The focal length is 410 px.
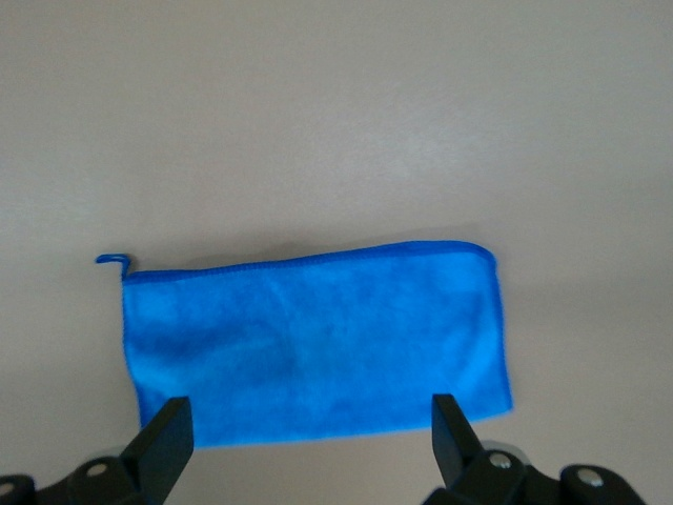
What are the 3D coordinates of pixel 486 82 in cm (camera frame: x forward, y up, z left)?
(29.8, 12.6, -10.8)

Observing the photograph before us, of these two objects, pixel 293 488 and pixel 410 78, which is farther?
pixel 293 488

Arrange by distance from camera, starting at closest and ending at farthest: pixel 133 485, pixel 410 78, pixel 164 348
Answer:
1. pixel 133 485
2. pixel 410 78
3. pixel 164 348

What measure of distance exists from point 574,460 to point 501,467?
307 mm

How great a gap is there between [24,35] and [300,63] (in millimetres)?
201

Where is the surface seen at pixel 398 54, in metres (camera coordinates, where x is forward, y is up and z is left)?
(0.295, 0.146, -0.043)

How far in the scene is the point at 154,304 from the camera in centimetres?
31.7

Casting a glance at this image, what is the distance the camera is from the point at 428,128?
0.996 ft

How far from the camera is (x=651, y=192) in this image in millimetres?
308

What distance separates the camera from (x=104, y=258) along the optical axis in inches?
12.41

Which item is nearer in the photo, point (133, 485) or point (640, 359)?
point (133, 485)

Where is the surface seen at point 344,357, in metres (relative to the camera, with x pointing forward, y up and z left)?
(0.323, -0.082, -0.004)

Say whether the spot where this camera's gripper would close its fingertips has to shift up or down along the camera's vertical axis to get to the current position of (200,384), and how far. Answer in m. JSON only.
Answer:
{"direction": "down", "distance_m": 0.045}

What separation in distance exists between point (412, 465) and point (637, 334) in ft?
0.692

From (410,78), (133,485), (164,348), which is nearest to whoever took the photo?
(133,485)

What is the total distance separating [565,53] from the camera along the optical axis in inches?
11.60

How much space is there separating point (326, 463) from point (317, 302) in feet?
0.454

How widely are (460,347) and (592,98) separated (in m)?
0.212

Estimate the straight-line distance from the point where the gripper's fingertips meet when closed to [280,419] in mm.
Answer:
185

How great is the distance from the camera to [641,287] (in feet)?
1.044

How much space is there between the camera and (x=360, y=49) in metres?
0.295

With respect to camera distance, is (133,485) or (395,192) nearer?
(133,485)

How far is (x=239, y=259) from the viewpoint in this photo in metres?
0.320

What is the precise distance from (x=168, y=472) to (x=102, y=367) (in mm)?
244

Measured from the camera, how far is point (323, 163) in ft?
1.013

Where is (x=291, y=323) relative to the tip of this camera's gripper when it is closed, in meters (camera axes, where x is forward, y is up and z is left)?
(0.159, 0.005, 0.027)

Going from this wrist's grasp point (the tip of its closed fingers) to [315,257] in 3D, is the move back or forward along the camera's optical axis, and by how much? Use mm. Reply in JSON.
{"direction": "forward", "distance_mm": 151}
